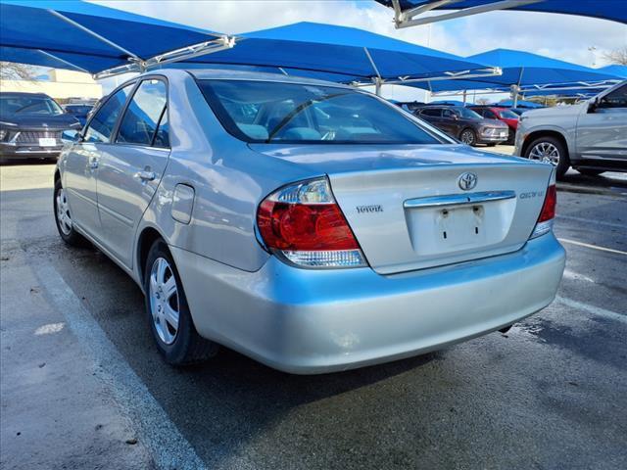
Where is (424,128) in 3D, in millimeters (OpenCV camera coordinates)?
(679, -649, 3051)

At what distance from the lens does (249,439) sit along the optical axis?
210 cm

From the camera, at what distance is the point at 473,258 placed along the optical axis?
2152 mm

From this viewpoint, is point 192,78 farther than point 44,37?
No

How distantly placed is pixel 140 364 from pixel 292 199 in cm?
148

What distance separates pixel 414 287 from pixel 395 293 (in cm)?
10

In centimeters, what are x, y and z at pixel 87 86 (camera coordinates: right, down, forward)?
(-3103, -2040, 6869)

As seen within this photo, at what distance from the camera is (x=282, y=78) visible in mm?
3121

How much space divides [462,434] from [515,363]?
0.78 meters

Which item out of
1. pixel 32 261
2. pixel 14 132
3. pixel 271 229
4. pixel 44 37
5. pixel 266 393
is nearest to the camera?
pixel 271 229

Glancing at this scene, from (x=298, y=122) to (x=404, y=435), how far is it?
1.60 metres

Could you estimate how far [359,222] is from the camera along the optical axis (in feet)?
6.12

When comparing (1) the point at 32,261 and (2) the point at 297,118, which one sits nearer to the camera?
(2) the point at 297,118

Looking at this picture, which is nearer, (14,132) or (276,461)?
(276,461)

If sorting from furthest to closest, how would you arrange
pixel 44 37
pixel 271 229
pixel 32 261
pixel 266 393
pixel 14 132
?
1. pixel 44 37
2. pixel 14 132
3. pixel 32 261
4. pixel 266 393
5. pixel 271 229

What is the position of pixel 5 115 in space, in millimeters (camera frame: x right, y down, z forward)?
(-6978, -2718, 11320)

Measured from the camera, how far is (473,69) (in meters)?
17.9

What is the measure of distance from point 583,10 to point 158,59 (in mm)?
11197

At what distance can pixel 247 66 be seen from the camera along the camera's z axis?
18.8 m

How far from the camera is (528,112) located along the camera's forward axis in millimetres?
9391

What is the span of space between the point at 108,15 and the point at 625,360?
12.1 metres

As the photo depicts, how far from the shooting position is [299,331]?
1777mm

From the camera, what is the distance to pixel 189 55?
46.4 ft
